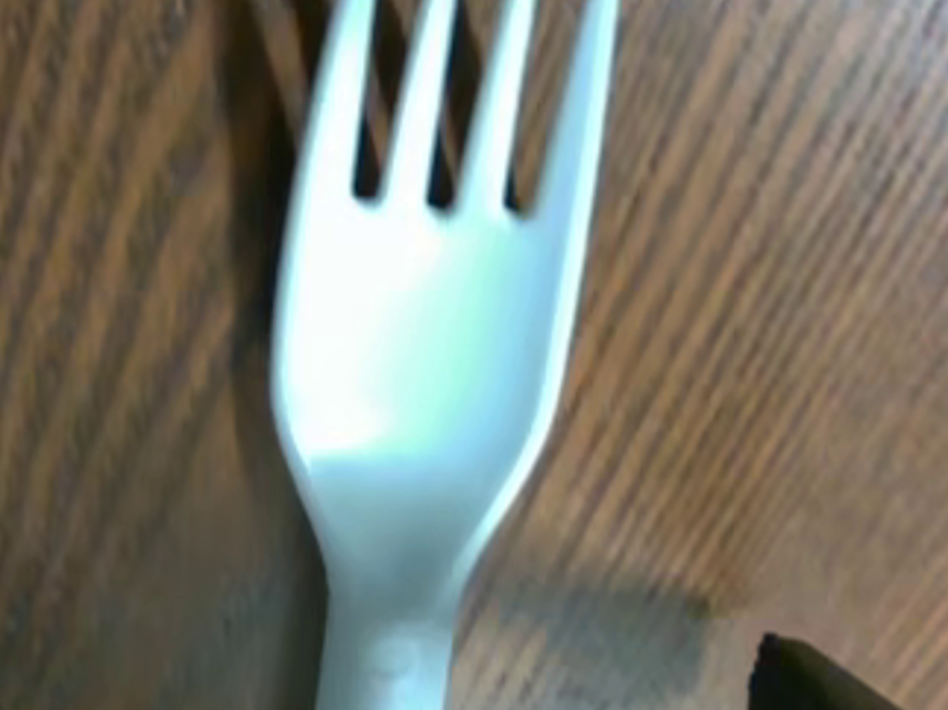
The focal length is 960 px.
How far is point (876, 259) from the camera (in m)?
0.083
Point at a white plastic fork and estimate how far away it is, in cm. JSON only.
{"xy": [427, 303], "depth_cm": 7.9}
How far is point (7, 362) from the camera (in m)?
0.088
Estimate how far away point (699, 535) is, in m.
0.096
